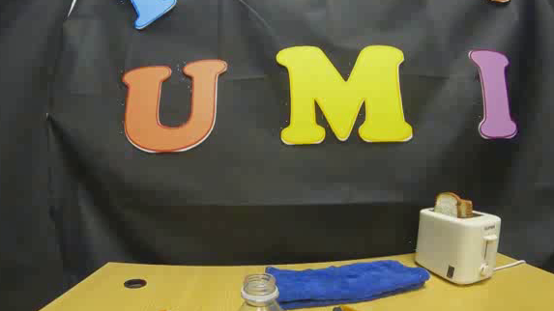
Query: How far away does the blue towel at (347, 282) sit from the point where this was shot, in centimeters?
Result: 53.4
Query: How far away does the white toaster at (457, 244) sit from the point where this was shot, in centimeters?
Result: 54.3
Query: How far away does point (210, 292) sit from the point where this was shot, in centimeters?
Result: 54.5
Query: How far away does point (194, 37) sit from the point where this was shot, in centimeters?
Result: 80.2
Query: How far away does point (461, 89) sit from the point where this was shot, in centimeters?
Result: 74.9
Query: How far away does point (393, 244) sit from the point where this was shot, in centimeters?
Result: 73.6
